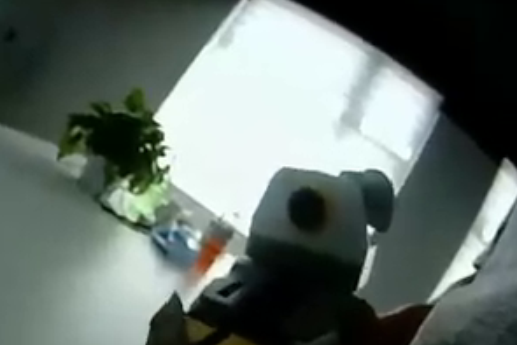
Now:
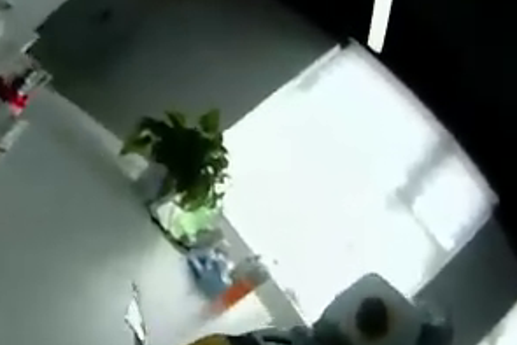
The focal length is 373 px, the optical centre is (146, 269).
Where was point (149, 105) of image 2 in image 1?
[73, 104]
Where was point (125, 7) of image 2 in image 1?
[29, 20]
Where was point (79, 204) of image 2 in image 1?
[24, 212]
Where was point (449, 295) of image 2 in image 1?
[421, 202]
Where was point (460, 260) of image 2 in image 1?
[421, 165]
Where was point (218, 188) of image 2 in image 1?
[161, 162]
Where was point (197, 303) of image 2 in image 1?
[170, 277]
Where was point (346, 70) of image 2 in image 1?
[259, 17]
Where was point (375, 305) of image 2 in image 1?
[304, 194]
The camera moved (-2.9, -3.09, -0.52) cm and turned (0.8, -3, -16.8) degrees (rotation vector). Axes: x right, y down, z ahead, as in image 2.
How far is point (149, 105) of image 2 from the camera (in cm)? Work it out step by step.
In image 1: (73, 104)
Lens distortion: too large to triangulate
Depth by eye ≈ 275.7 cm
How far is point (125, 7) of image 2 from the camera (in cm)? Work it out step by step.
In image 1: (29, 20)
Lens distortion: too large to triangulate
Depth by eye ≈ 279.5 cm
